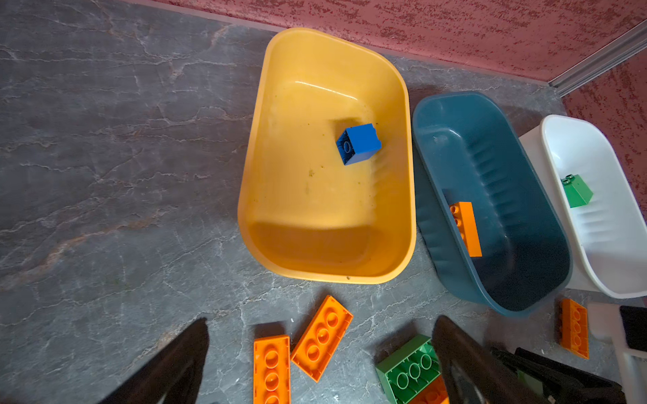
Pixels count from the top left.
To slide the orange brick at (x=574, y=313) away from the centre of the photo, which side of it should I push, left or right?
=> Left.
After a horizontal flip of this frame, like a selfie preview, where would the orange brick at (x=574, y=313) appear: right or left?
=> Left.
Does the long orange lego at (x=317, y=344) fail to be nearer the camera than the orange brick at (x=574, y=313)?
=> No.
